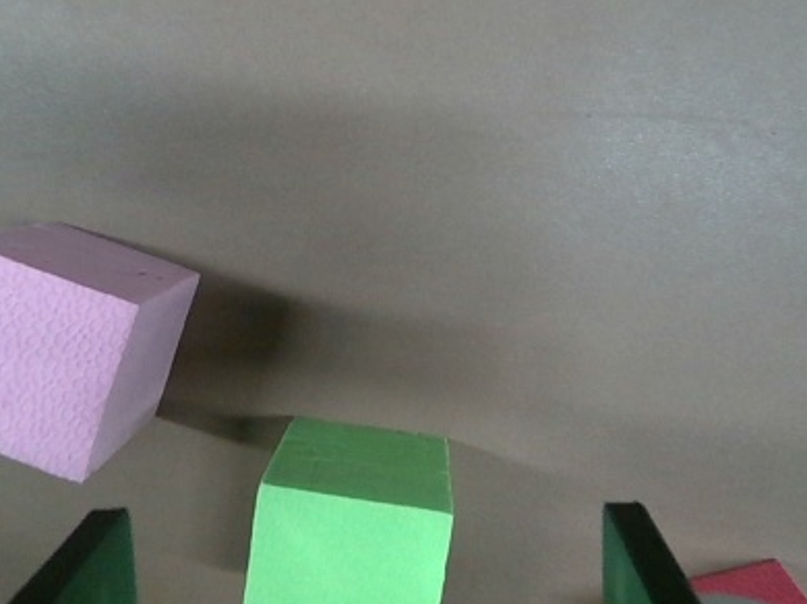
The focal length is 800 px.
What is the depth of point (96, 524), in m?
0.139
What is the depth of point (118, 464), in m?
0.309
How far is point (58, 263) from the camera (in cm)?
25.2
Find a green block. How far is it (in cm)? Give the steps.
Location: (356, 505)
Edge pixels: (253, 537), (445, 567)
Apparent span = √((445 − 253)² + (567 − 537)²) = 194 px
Actual span ≈ 6.0 cm
Distance from the camera = focal length × actual span / apparent span = 800 × 6.0 / 194 = 24.7 cm
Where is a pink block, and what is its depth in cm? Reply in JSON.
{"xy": [56, 323], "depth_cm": 23.9}
